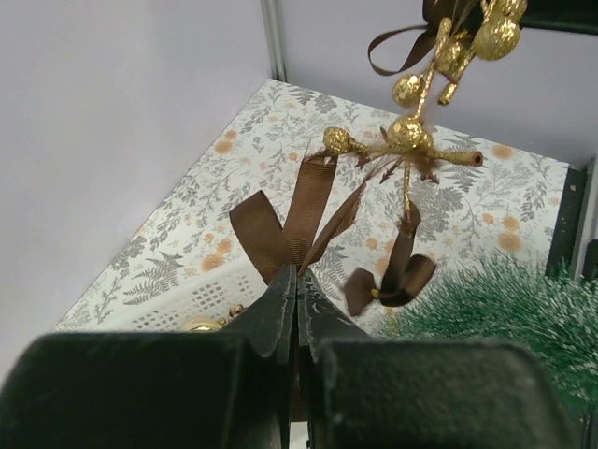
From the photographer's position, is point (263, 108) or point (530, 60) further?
point (263, 108)

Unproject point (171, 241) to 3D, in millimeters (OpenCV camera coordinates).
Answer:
(-248, 27, 699)

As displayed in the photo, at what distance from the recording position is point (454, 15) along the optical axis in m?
0.167

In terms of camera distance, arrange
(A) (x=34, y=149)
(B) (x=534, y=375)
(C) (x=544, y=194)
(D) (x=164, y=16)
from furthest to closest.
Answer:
(C) (x=544, y=194) > (D) (x=164, y=16) > (A) (x=34, y=149) > (B) (x=534, y=375)

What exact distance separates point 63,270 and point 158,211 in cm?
20.4

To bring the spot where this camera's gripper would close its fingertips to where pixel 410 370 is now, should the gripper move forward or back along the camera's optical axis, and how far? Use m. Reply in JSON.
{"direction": "back", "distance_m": 0.117}

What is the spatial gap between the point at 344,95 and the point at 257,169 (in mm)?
318

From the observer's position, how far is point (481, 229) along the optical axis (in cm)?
65.8

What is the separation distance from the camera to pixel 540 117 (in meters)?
0.717

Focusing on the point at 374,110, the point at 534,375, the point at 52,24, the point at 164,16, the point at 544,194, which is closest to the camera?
the point at 534,375

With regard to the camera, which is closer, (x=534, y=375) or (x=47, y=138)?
(x=534, y=375)

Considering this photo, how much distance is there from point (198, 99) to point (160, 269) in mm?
346

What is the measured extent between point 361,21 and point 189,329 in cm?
67.4

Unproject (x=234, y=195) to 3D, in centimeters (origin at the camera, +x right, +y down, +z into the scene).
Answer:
(-13.3, -6.5, 74.5)

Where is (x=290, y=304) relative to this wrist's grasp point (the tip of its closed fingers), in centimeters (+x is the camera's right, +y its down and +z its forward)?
(-0.1, 0.2, -4.8)

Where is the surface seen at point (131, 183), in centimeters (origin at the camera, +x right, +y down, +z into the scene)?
(-30.7, -8.0, 65.9)

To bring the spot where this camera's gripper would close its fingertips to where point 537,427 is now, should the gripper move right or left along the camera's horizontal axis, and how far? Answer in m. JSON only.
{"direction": "right", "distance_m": 0.021}

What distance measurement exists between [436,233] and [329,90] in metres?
0.476

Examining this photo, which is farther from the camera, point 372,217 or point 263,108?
point 263,108

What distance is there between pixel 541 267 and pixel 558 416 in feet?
2.295

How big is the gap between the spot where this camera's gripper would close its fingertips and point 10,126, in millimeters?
486

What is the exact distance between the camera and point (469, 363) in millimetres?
33

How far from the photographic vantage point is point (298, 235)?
16.1 centimetres

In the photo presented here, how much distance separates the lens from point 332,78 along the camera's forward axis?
2.916 feet

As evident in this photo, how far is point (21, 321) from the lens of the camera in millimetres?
563

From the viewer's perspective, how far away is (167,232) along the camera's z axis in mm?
710

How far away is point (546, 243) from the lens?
63.3 cm
